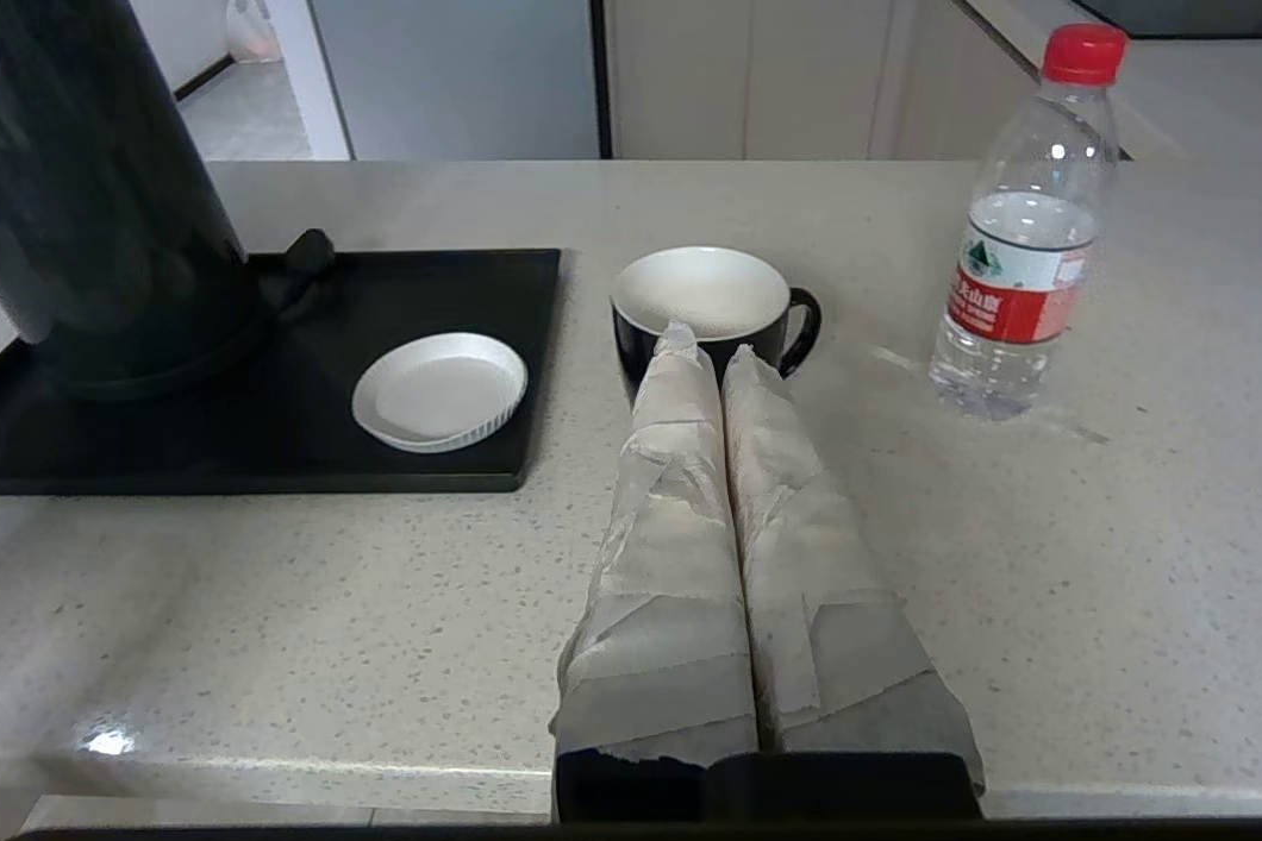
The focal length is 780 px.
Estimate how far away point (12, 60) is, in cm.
35.6
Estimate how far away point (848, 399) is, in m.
0.46
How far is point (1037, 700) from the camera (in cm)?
32.8
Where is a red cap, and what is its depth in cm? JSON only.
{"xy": [1085, 49], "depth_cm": 32.2}
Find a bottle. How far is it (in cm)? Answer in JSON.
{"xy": [1054, 156], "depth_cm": 35.1}
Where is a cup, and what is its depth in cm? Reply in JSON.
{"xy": [704, 287], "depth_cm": 42.4}
